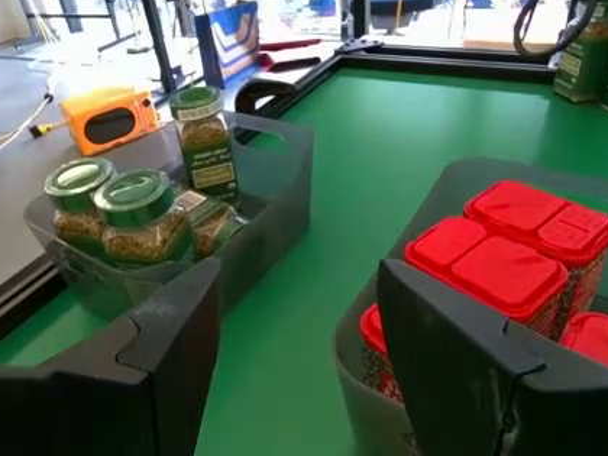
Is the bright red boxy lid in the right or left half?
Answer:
Right.
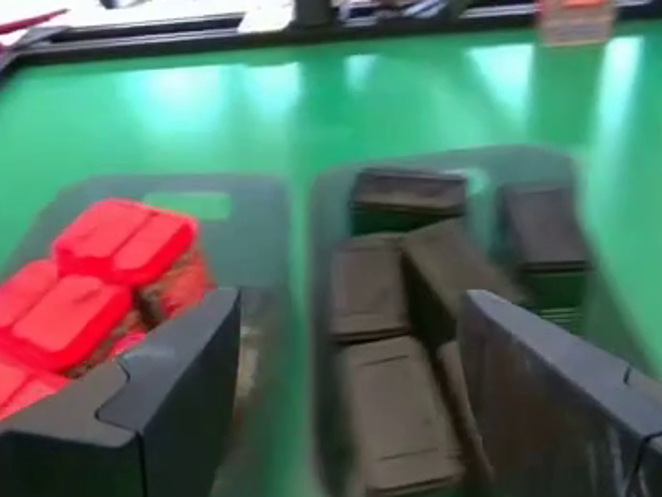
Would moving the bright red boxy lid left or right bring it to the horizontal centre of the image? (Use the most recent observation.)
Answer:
Right.
